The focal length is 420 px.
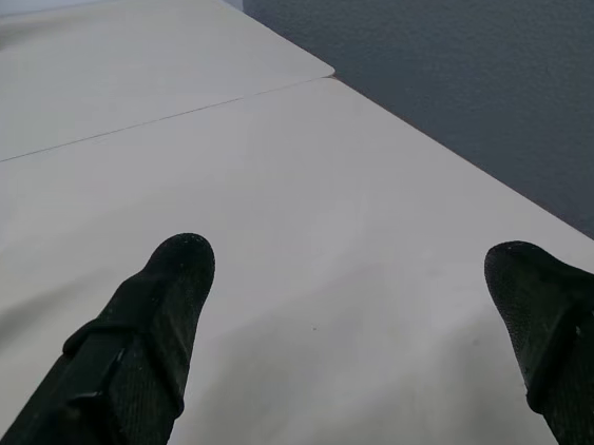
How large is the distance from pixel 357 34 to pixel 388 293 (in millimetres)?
451

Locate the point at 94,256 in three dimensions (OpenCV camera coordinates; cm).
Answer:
(-9.3, 1.6, 19.4)

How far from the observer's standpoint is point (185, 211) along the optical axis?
21.7 cm

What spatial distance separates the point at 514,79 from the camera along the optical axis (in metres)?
0.41

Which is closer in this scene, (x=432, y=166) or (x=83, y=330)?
(x=83, y=330)

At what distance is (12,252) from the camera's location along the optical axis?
20.1 cm

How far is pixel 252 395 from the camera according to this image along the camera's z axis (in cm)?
13.5

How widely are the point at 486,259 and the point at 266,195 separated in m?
0.14

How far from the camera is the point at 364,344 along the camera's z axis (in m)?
0.15

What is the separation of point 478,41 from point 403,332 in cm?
37.7

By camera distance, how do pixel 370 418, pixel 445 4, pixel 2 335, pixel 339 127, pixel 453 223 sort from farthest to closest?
pixel 445 4 > pixel 339 127 > pixel 453 223 > pixel 2 335 > pixel 370 418

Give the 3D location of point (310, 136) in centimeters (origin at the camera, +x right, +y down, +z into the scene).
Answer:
(0.9, -5.5, 27.1)

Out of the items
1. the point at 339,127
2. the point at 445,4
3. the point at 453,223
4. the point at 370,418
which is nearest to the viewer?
the point at 370,418

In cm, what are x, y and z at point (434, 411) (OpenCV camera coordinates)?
(4.2, 5.8, 12.5)

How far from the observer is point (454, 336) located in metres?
0.14

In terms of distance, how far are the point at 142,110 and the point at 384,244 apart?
0.744ft

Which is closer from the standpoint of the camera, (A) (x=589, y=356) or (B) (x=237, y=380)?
(A) (x=589, y=356)

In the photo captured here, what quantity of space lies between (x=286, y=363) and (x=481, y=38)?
1.322 ft

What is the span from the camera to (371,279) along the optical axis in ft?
0.56

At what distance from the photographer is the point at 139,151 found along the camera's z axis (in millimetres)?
272

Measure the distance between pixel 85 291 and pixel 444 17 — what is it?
43.1 centimetres

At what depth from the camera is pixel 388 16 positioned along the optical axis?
1.575 feet

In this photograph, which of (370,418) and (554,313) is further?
(370,418)
